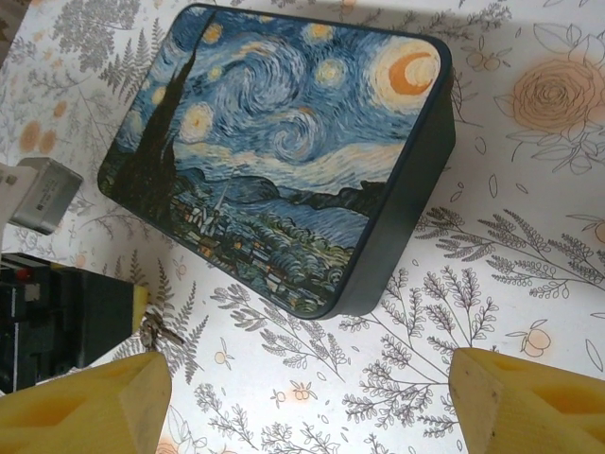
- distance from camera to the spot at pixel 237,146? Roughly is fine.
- approx. 0.18 m
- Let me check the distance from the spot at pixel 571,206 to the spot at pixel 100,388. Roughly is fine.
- approx. 0.21 m
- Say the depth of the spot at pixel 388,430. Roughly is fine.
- approx. 0.20 m
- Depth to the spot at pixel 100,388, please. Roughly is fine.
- approx. 0.07 m
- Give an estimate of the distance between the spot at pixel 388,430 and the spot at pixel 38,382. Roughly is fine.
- approx. 0.19 m
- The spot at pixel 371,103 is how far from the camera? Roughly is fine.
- approx. 0.16 m
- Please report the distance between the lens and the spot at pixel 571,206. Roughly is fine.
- approx. 0.18 m
